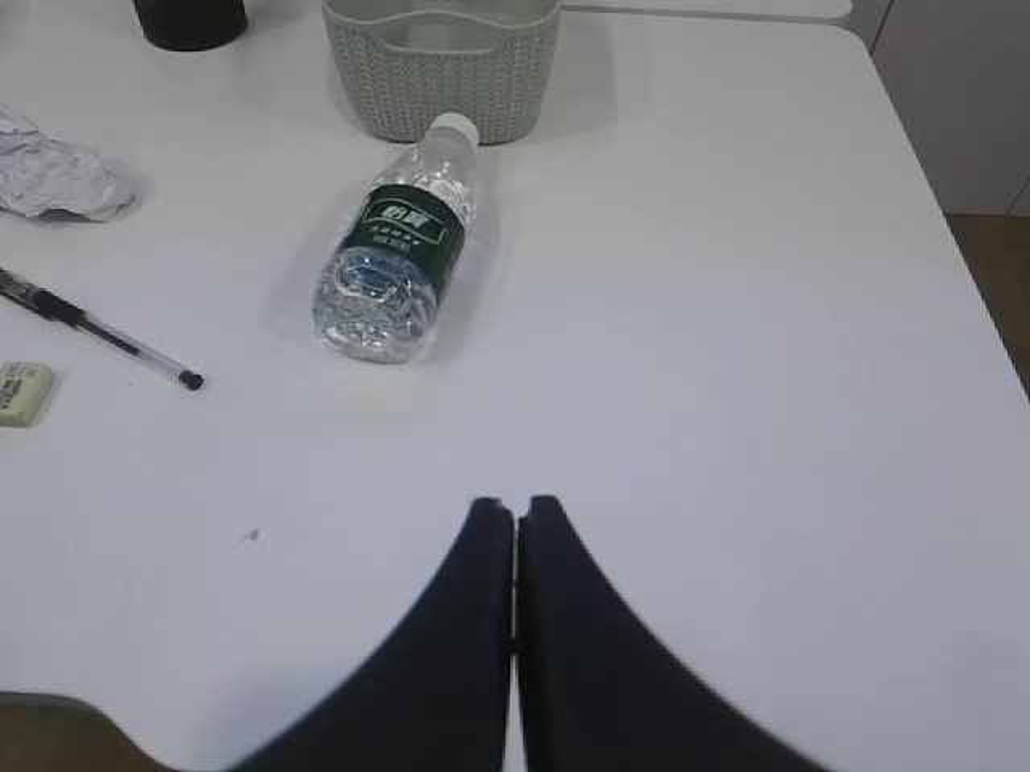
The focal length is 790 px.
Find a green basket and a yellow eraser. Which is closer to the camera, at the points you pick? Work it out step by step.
Green basket: pixel (444, 73), depth ≈ 49.8 cm
Yellow eraser: pixel (24, 393), depth ≈ 39.1 cm
Comparison: 39.1 < 49.8
Closer to the camera: yellow eraser
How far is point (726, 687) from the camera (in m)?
0.324
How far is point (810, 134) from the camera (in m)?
0.569
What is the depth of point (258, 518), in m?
0.365
